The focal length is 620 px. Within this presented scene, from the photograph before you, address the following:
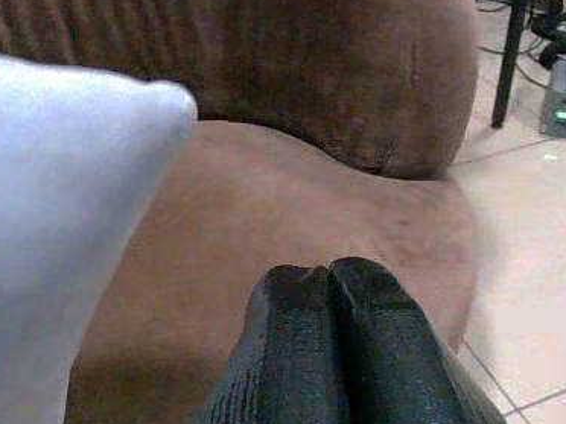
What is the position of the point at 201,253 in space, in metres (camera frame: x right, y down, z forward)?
(-0.079, 0.040, 0.600)

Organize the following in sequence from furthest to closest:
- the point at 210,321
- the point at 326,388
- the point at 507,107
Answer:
the point at 507,107
the point at 210,321
the point at 326,388

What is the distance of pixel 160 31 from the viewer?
30.77 inches

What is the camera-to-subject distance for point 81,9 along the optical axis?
0.761m

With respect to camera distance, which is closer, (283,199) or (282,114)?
(283,199)

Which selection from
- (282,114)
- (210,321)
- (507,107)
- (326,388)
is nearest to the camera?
(326,388)

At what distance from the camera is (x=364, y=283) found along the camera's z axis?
8.3 centimetres

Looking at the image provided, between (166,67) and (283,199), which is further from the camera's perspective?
(166,67)

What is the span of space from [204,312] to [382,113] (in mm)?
297

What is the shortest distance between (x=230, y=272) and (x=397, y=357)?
52.0cm

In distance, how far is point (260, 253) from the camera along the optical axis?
0.600 meters

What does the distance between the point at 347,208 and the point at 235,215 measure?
0.121 metres

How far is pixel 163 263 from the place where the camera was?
1.934 feet

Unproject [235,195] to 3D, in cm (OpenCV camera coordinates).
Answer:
(-5.3, -1.8, 67.7)

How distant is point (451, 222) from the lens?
684mm

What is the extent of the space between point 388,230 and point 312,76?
20.8cm

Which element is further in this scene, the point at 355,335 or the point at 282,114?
the point at 282,114

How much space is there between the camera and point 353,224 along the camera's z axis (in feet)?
2.122

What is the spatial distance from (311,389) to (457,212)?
67.2 cm

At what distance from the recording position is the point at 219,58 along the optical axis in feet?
2.624

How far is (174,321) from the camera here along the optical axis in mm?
541

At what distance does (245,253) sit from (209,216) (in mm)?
70

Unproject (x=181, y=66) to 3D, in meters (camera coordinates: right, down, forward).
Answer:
(-0.131, -0.188, 0.803)
